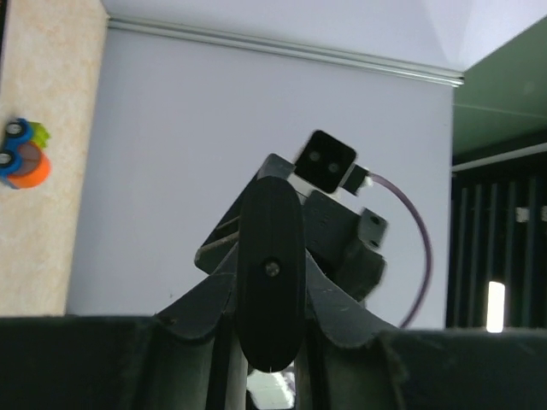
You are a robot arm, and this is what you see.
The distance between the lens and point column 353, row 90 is 100 centimeters.
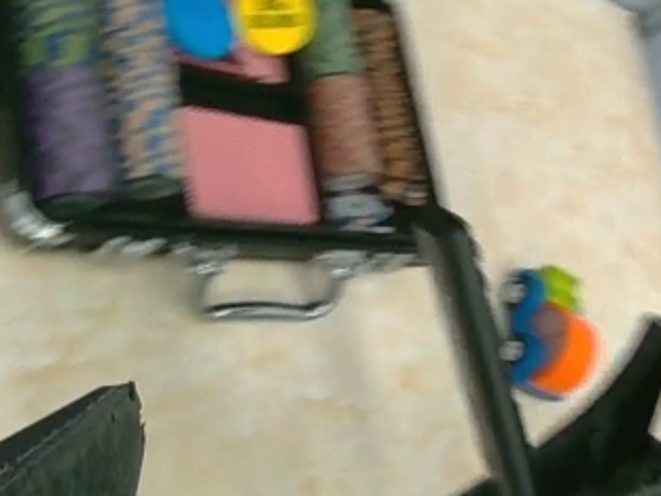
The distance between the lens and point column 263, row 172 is 56 centimeters.
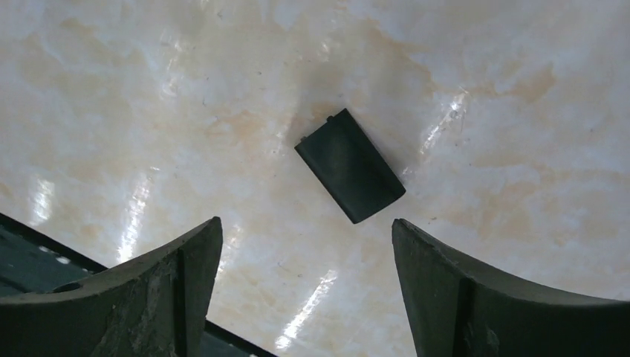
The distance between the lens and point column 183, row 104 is 20 centimeters.
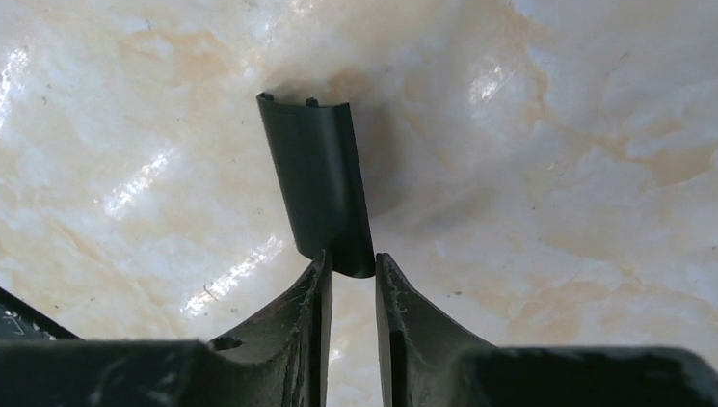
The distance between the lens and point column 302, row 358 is 9 centimeters.
